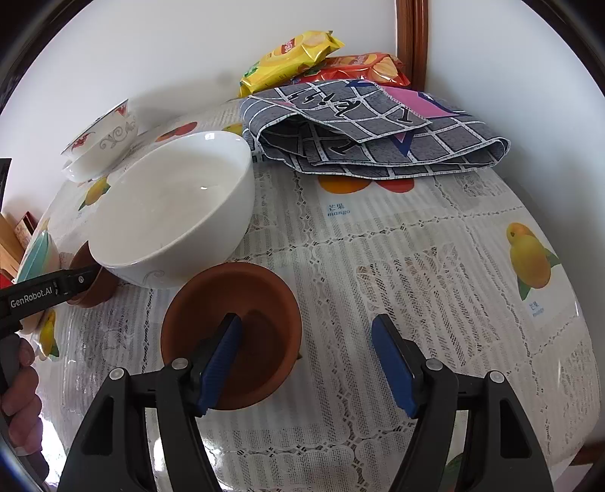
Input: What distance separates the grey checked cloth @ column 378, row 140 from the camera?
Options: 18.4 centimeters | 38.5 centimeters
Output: 18.4 centimeters
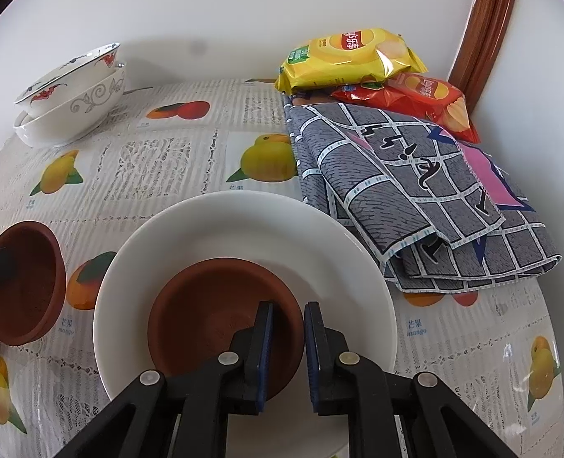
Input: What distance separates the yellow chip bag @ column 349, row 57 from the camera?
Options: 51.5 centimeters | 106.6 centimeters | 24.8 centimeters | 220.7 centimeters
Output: 24.8 centimeters
